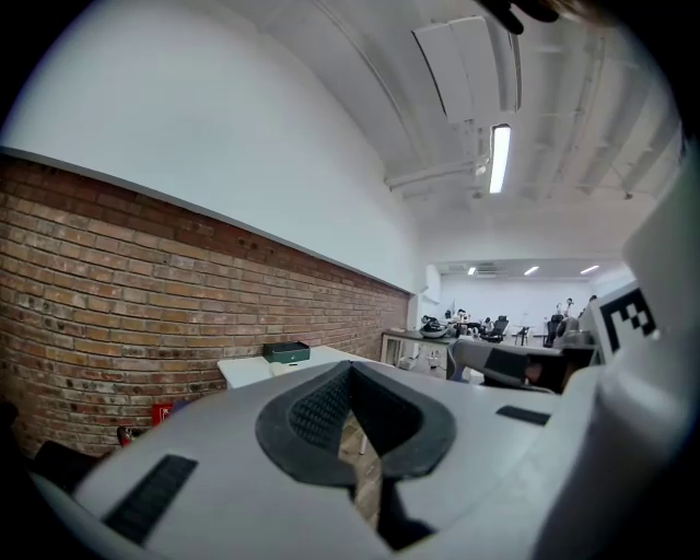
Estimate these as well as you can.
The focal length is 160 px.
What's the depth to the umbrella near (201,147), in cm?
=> I can't find the umbrella in this picture.
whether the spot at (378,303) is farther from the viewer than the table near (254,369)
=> yes
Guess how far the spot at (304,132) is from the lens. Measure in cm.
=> Approximately 93.9 cm.
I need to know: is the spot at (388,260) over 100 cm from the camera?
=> yes
